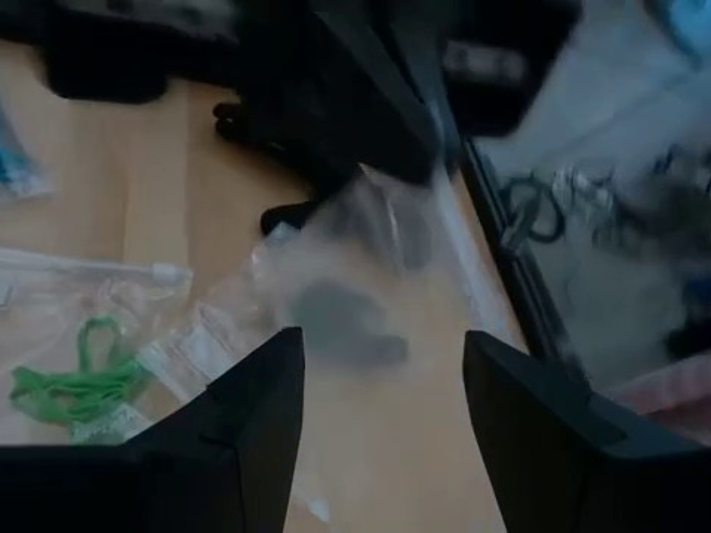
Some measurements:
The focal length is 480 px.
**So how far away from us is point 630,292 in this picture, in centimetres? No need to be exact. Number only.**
187

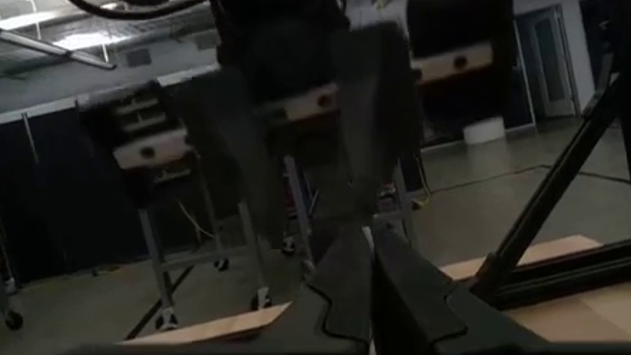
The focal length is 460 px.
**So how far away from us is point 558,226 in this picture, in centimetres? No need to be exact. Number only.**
286

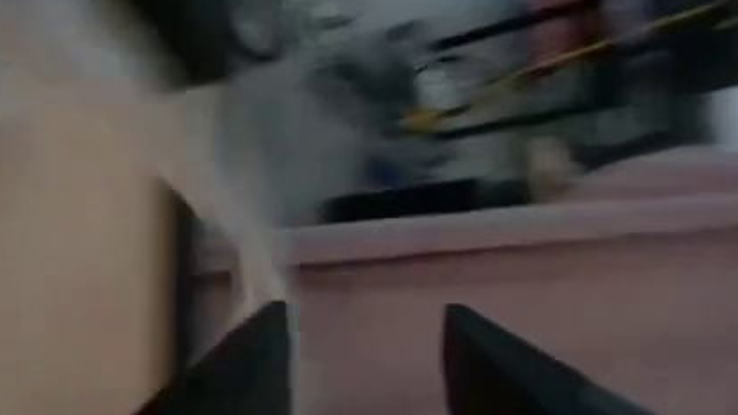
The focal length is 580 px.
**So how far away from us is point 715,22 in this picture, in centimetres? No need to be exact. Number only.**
238

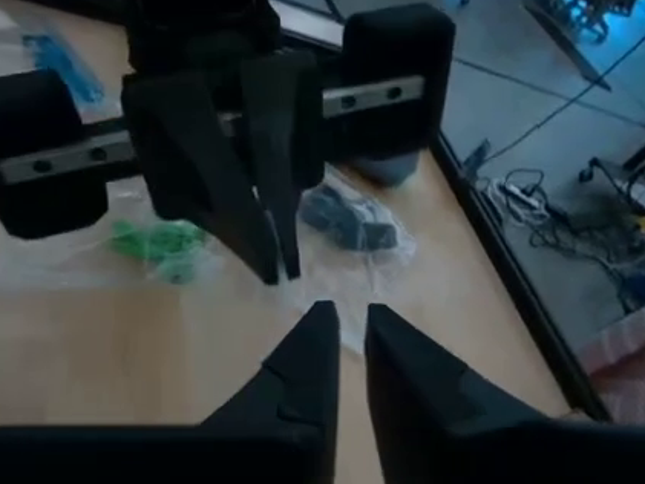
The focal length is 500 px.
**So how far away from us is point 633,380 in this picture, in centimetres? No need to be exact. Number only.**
98

